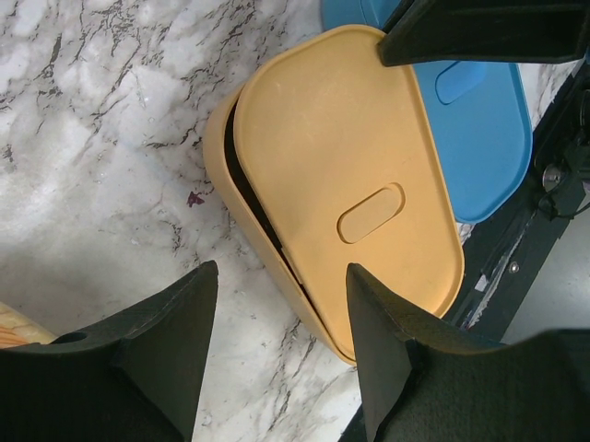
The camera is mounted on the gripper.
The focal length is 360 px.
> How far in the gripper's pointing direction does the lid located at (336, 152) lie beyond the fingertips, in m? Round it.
0.06 metres
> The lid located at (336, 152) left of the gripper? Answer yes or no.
no
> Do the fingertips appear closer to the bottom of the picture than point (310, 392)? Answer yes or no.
no
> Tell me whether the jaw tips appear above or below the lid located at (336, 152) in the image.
below
